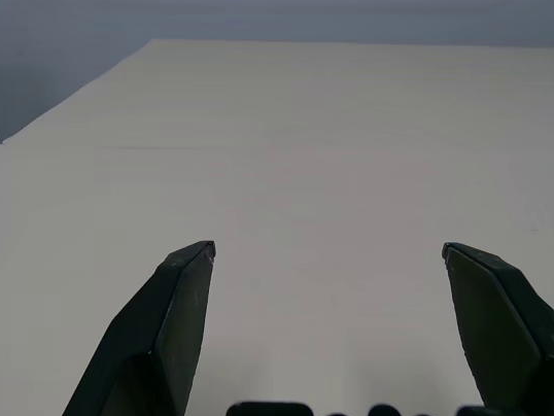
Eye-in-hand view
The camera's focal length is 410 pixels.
### From the camera's point of view, which is nearer: the surface at (373, 348) or the surface at (192, 175)?
the surface at (373, 348)

### Can you measure the surface at (373, 348) to the surface at (174, 120)?
36.5 cm

### How far is the surface at (331, 280) from where the picture was taken?
23.5 cm

### Please identify which of the surface at (174, 120) and the surface at (90, 239) is nearest the camera.
the surface at (90, 239)

### Which object, the surface at (280, 391) or the surface at (1, 313), has more distance to the camera?
the surface at (1, 313)

### Straight-line distance, the surface at (280, 391) to the surface at (1, 313)?
15.4 cm

